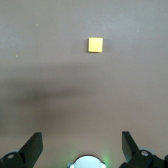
The camera depth at the block at (x=95, y=45) is 0.485 m.
The camera's distance to the spot at (x=100, y=59) comes out to 0.545 m.
The camera is separated from the spot at (x=78, y=21) by 0.512 m.
Of the spot at (x=101, y=24) and the spot at (x=115, y=101), the lower depth value goes to the spot at (x=101, y=24).
The spot at (x=60, y=74) lies at roughly 0.572 m from the camera.
